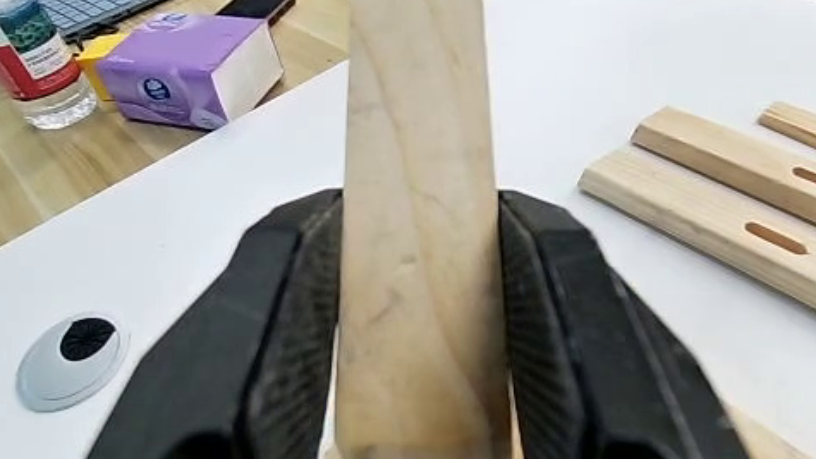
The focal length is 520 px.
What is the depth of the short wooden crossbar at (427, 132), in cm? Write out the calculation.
Physical size ≈ 2.6 cm
Edges: (346, 132), (490, 132)
Size in pixels = 490 - 346 = 144 px
Distance = focal length · physical size / size in pixels = 520 · 2.6 / 144 = 9.4 cm
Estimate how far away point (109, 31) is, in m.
0.63
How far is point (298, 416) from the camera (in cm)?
6.5
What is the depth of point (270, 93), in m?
0.51
